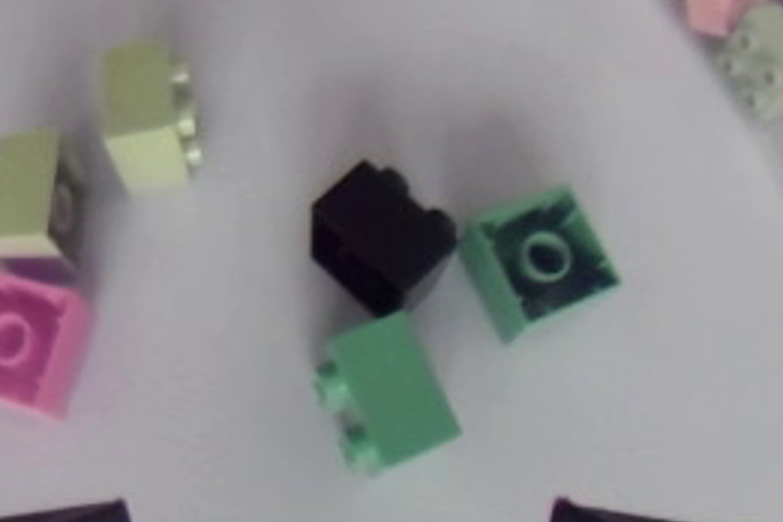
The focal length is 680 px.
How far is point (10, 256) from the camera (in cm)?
16.4
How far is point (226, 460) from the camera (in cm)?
17.4
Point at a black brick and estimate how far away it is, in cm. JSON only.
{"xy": [376, 229], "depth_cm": 16.0}
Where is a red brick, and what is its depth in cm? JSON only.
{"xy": [16, 337], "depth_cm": 16.1}
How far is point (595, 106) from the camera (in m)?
0.211
